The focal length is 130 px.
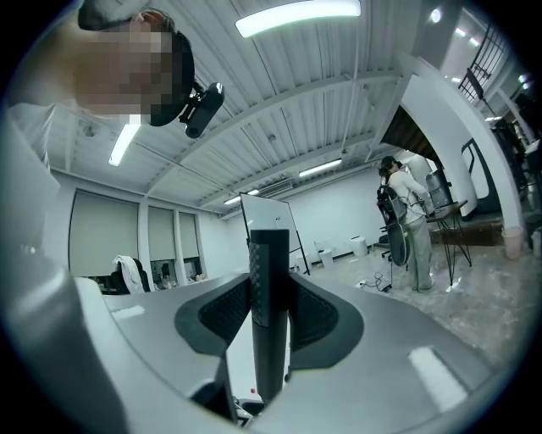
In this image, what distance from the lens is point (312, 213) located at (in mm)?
4193

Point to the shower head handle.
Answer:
[269,314]

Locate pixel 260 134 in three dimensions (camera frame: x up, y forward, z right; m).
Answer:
(1.428, 2.139, -0.212)

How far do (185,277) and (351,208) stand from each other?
5.301 meters

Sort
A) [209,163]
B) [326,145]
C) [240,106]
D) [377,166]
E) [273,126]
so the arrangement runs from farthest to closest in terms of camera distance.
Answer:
[377,166]
[326,145]
[209,163]
[273,126]
[240,106]

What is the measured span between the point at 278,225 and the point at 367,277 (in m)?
1.808

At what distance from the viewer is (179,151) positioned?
6.223 ft

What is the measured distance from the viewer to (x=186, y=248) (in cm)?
340.2

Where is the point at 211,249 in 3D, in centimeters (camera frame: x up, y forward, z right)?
(-127.0, 404.4, -206.6)

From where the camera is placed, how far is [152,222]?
2.619 meters

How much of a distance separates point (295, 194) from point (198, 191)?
314.8 cm

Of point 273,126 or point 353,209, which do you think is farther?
point 353,209

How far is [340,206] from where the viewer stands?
154.20 inches

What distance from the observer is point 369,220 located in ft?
11.519

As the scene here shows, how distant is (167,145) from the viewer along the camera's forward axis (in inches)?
65.93

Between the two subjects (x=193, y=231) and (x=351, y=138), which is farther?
(x=193, y=231)

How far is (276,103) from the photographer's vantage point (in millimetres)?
1428

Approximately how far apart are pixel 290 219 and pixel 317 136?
6.179 feet
